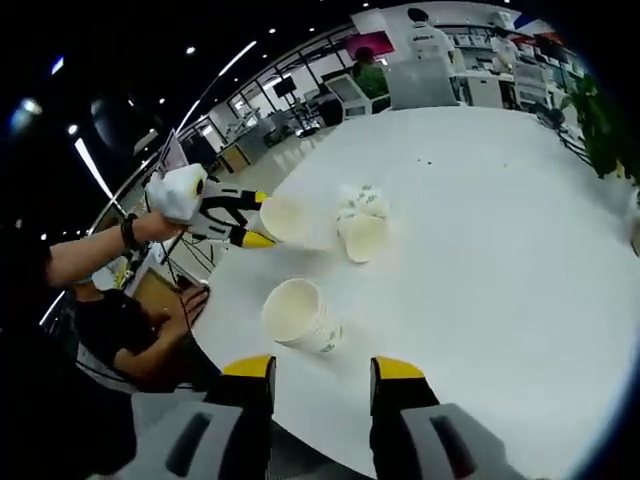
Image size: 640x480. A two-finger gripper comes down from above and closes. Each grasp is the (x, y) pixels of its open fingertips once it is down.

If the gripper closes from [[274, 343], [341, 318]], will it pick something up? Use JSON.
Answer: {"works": true}

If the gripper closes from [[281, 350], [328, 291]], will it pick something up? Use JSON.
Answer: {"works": true}

